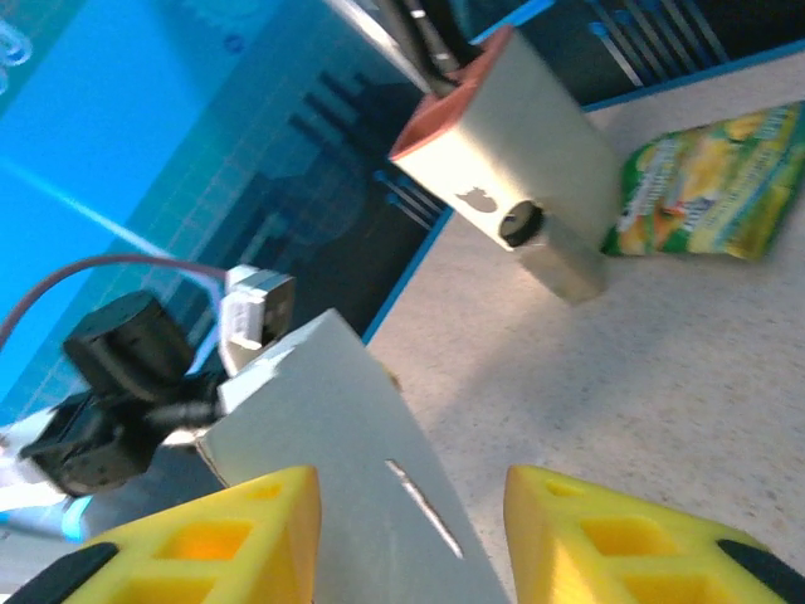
1. What's the sideways correction so the jaws line up with the block? Answer in a sentence.
I'd say 0.095 m right.
2. Distance, please: fingertips to the bag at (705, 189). Answer in a sentence.
It's 0.380 m.
3. Forward gap along the approach axis between gripper tips and the block? Tell me briefly.
Roughly 0.380 m ahead of the tips.
